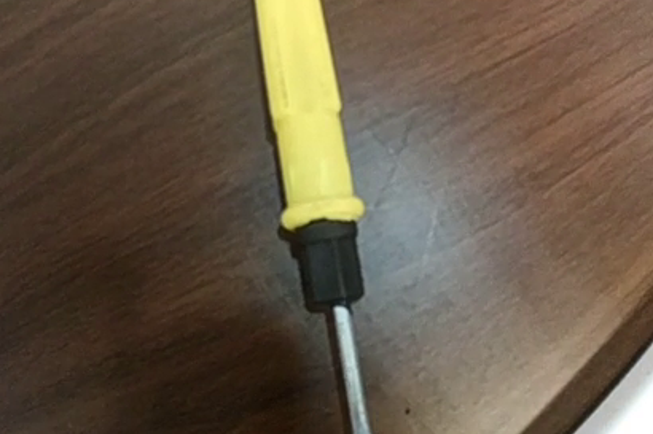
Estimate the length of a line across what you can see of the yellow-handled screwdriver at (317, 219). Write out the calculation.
True size ≈ 1.8 cm
Opposite edges: (282, 224), (363, 214)
Size in the image = √((363 - 282)² + (224 - 214)²) = 82 px
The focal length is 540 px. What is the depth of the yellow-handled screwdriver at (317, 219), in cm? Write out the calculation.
Distance = focal length · true size / size in the image = 540 · 1.8 / 82 = 11.9 cm
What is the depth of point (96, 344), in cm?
12.8
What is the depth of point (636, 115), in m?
0.141
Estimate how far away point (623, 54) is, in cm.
14.5
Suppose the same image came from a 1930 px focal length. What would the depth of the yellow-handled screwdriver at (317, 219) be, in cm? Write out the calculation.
Distance = focal length · true size / size in the image = 1930 · 1.8 / 82 = 42.4 cm
